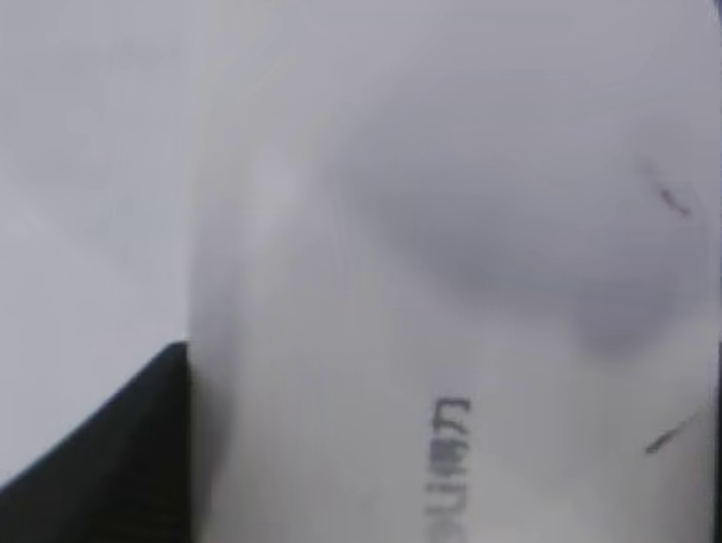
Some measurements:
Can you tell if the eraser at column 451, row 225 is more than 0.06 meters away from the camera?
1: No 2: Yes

2: Yes

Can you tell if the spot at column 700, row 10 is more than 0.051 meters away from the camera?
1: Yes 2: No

1: Yes

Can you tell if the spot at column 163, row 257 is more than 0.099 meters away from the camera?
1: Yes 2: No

1: Yes

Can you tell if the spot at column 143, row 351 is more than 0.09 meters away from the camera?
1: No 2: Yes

2: Yes

